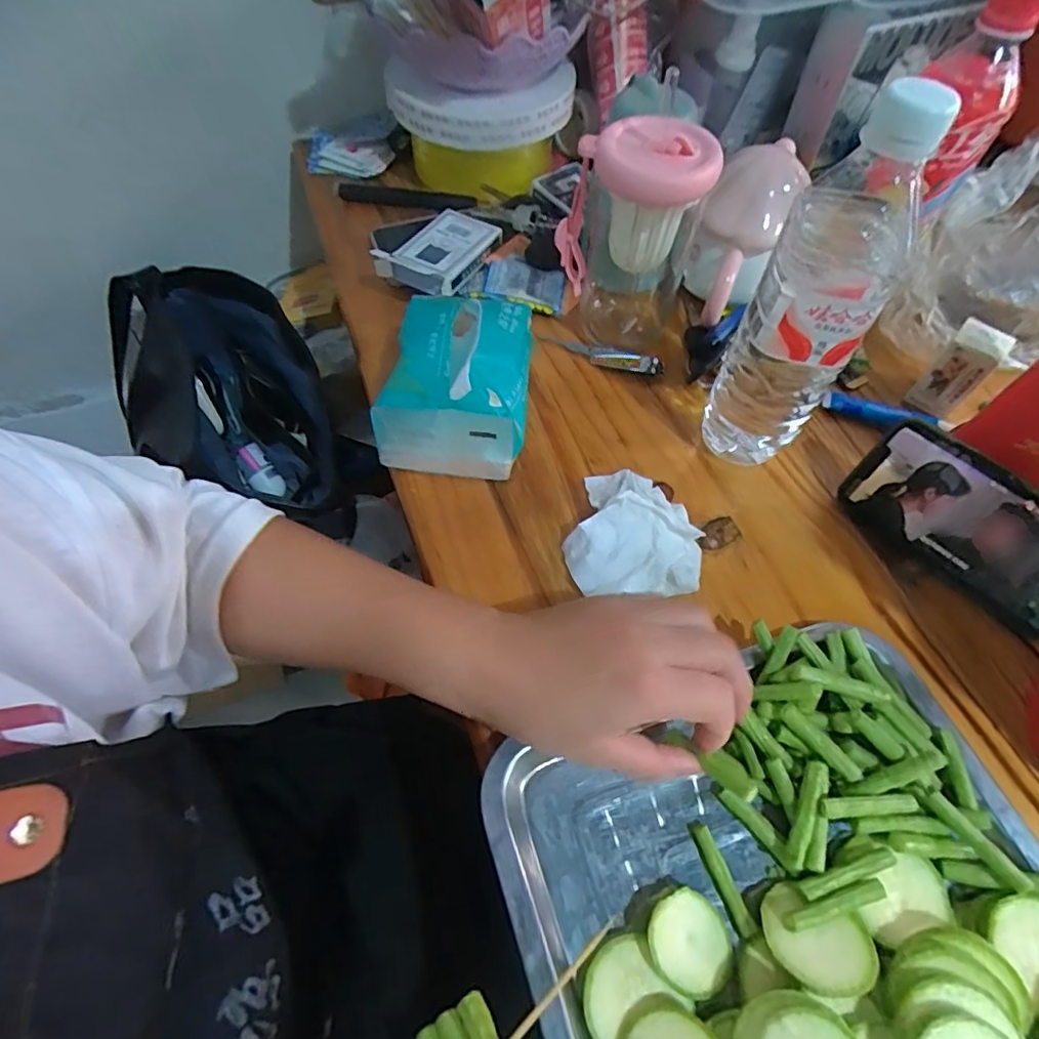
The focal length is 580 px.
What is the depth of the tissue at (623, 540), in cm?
38.5
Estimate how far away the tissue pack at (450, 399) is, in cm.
41.6
